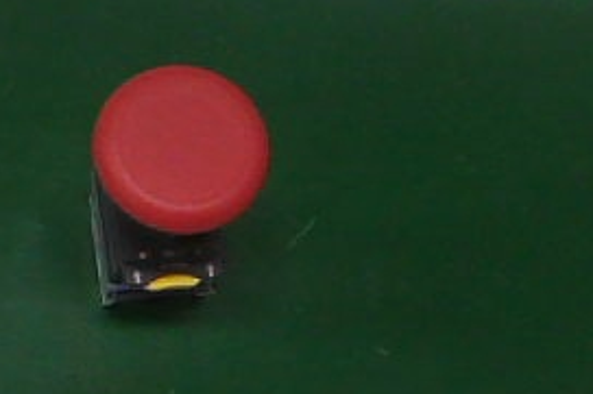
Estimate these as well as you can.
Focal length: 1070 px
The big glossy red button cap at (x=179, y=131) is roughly 4.0cm across.
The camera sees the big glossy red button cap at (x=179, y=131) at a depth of 24.3cm.
